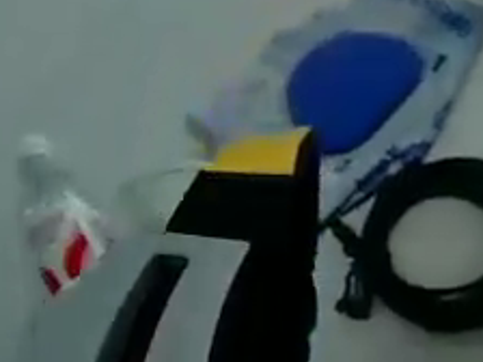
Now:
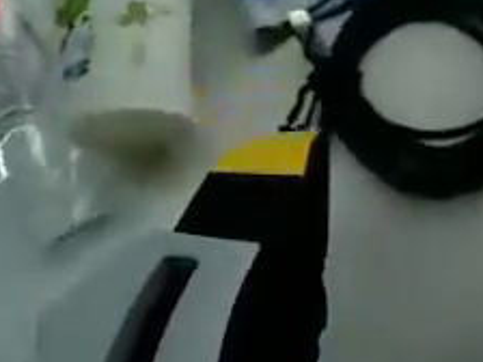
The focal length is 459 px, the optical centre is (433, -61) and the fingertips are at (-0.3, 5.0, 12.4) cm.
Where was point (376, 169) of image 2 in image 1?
[410, 320]
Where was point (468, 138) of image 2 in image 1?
[478, 289]
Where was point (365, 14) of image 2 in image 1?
[383, 203]
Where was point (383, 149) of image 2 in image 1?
[413, 307]
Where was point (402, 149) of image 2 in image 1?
[427, 301]
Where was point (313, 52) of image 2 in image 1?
[349, 245]
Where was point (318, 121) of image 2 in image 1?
[361, 293]
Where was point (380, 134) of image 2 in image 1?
[408, 294]
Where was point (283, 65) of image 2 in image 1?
[326, 251]
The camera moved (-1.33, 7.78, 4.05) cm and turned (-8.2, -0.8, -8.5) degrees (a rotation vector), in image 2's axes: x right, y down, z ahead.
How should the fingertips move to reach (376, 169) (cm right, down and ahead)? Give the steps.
Match in image 1: (410, 320)
Lens distortion: too large to triangulate
Depth by eye ≈ 16.4 cm
Right of the camera ≈ -2.3 cm
Down from the camera ≈ 9.1 cm
Offset = (right, down, depth) - fingertips = (-2.3, 9.1, 16.4) - (-0.3, 5.0, 12.4) = (-2.0, 4.1, 4.0) cm
Would closing now pinch that exact spot? no
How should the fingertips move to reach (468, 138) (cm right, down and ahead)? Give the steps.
Match in image 1: (478, 289)
Lens distortion: too large to triangulate
Depth by eye ≈ 17.7 cm
Right of the camera ≈ 1.5 cm
Down from the camera ≈ 8.3 cm
Offset = (right, down, depth) - fingertips = (1.5, 8.3, 17.7) - (-0.3, 5.0, 12.4) = (1.8, 3.3, 5.3) cm
Would closing now pinch that exact spot? no
